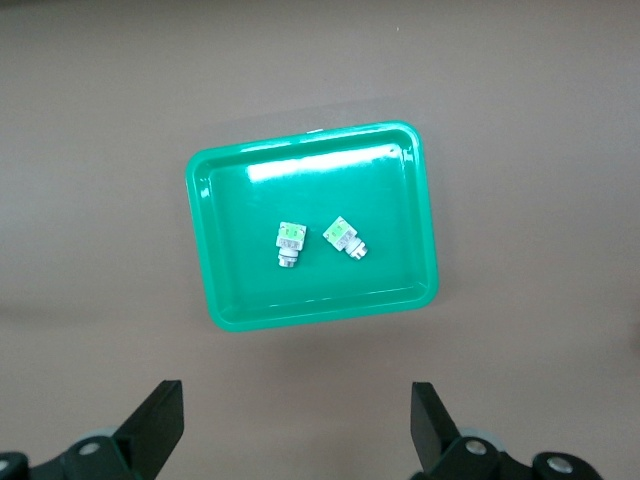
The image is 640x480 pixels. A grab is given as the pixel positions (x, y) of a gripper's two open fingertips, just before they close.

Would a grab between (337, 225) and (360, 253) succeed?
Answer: No

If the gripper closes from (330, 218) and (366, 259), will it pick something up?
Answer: Yes

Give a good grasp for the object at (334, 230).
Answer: [[334, 253], [361, 226]]

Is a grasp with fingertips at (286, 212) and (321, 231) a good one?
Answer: No

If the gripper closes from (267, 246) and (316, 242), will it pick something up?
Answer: Yes

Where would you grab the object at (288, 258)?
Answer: [[271, 239], [309, 248]]

